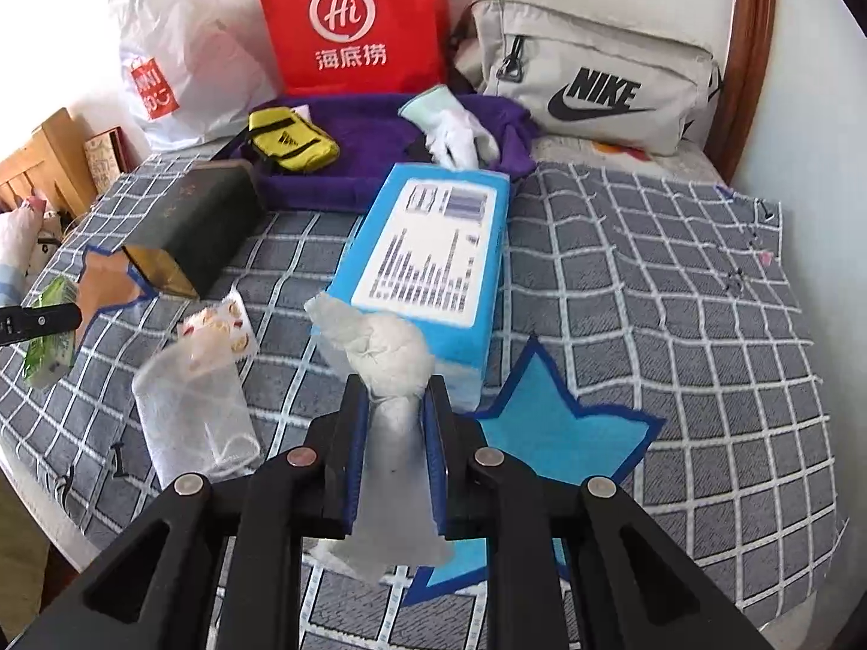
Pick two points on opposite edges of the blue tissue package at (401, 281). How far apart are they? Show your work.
Actual span ≈ 8.8 cm
Edges: (336, 272), (495, 294)
Apparent span = sqrt((495 - 336)^2 + (294 - 272)^2) = 161 px
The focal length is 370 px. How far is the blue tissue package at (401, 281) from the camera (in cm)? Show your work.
Distance from the camera = focal length * actual span / apparent span = 370 * 8.8 / 161 = 20.2 cm
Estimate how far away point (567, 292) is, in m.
0.248
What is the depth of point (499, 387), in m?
0.209
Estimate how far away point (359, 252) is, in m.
0.213
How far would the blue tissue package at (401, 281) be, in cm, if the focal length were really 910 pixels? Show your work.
Distance from the camera = focal length * actual span / apparent span = 910 * 8.8 / 161 = 49.7 cm
